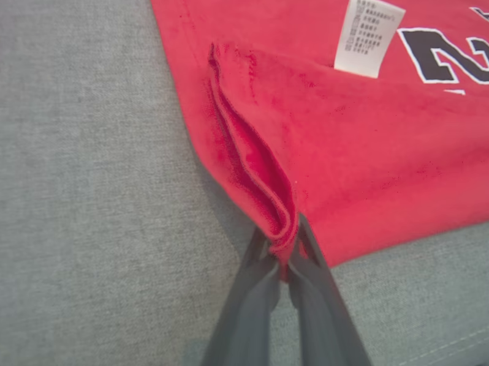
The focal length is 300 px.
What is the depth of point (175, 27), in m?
0.142
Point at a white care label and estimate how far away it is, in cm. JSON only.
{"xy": [372, 19], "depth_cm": 12.7}
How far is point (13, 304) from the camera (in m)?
0.097
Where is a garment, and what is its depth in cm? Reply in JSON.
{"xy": [404, 160], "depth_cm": 14.4}
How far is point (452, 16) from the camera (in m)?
0.202
